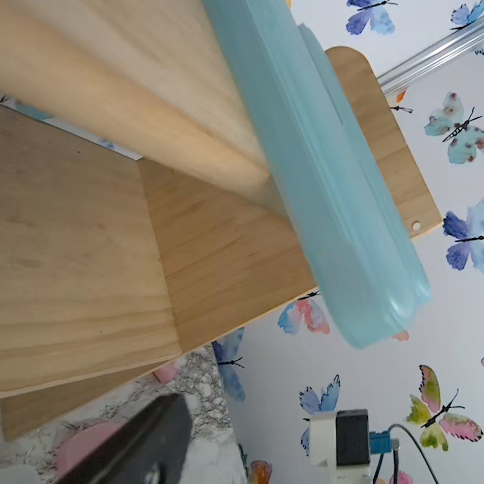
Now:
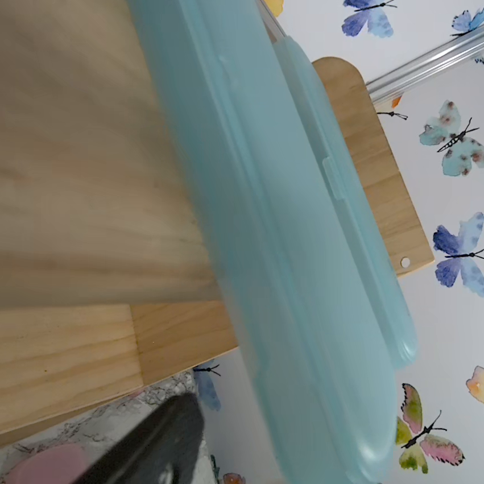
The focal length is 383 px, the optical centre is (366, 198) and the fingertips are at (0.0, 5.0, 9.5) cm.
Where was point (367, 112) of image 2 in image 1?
[375, 93]
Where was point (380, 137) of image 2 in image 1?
[388, 115]
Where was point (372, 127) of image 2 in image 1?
[381, 106]
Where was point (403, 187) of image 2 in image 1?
[411, 160]
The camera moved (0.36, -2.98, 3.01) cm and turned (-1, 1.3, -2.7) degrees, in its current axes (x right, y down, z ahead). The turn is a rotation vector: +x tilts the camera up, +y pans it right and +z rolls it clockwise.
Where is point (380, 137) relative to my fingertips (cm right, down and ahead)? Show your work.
In image 1: (388, 115)
Lens distortion: small, but non-square pixels can throw off triangulation
Depth ≈ 32.6 cm
Right of the camera ≈ 1.2 cm
Down from the camera ≈ -4.8 cm
Offset = (right, down, depth) − fingertips = (1.2, -4.8, 32.6) − (0.0, 5.0, 9.5) = (1.2, -9.8, 23.1) cm
Would closing now pinch that exact spot? no
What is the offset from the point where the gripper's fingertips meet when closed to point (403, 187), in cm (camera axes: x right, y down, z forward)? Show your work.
In image 1: (411, 160)
Lens distortion: small
Without the rotation = (411, 160) rotated by (1, -1.3, 2.7) degrees = (404, 155)
Parallax in y = 155 − 187 = -32 px
Pixels from centre = 155 − 198 = -43 px
Depth = (focal length × move down − pixels from centre × move ahead) / parallax = (383 × (-2.98) − (-43) × 3.01) / (-32) = (-1141.34 − (-129.43)) / (-32) = -1011.91 / (-32) = 31.6 cm
Right of the camera = (x − centre x) × depth / focal length = (403 − 366) × 31.6 / 383 = 3.1 cm
Down from the camera = (y − centre y) × depth / focal length = (187 − 198) × 31.6 / 383 = -0.9 cm
Offset = (right, down, depth) − fingertips = (3.1, -0.9, 31.6) − (0.0, 5.0, 9.5) = (3.1, -5.9, 22.1) cm
Would closing now pinch that exact spot? no
